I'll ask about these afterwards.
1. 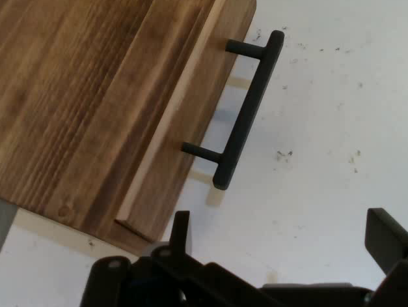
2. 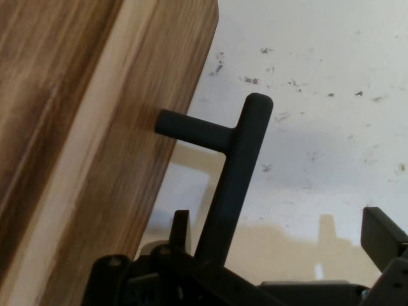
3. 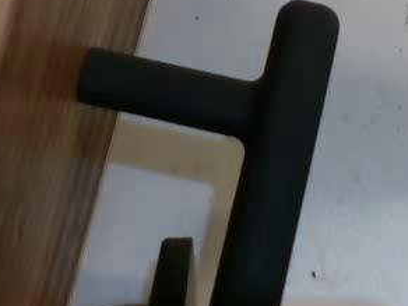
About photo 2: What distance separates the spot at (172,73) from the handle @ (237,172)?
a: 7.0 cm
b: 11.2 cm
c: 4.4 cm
a
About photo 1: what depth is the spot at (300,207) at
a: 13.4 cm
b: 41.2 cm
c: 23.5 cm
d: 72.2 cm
b
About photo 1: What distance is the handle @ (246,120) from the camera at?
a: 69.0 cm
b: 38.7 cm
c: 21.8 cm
b
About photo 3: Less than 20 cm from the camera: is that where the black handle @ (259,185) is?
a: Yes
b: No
a
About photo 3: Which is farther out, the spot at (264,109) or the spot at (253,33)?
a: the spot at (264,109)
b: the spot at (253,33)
b
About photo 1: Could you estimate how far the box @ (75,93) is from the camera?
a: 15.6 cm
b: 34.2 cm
b
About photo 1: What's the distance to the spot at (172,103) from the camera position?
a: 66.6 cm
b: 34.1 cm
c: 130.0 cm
b
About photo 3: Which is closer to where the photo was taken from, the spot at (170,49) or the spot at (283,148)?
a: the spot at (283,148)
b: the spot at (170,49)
a
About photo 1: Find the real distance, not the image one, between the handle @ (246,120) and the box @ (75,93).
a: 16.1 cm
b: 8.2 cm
a
